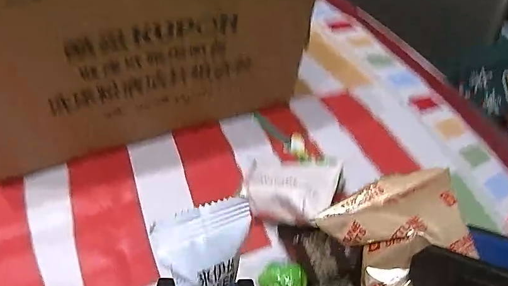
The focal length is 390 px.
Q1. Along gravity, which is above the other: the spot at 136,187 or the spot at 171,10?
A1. The spot at 171,10.

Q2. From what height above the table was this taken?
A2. About 19.3 cm.

